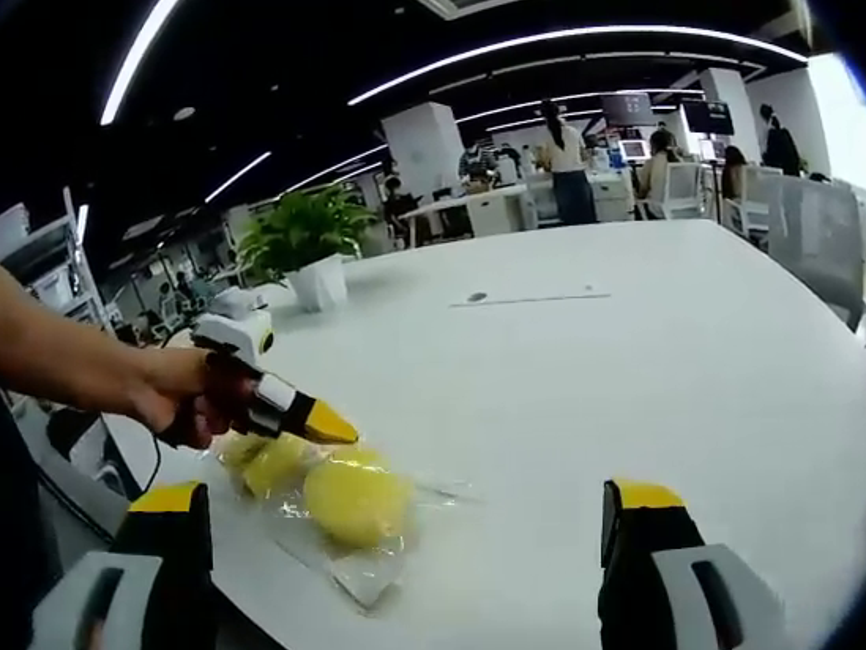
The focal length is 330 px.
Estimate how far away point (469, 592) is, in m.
0.170
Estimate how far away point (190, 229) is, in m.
5.107
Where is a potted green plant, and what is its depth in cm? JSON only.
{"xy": [300, 240], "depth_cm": 73.6}
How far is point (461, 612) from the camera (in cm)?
15.7
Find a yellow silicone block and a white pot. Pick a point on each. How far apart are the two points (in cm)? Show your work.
Yellow silicone block: pixel (357, 500), depth ≈ 22.8 cm
White pot: pixel (321, 287), depth ≈ 84.9 cm
Difference across the image ≈ 32.1 cm
Depth difference = 84.9 − 22.8 = 62.1 cm
Distance = √(difference across the image² + depth difference²) = √(32.1² + 62.1²) = 69.9 cm
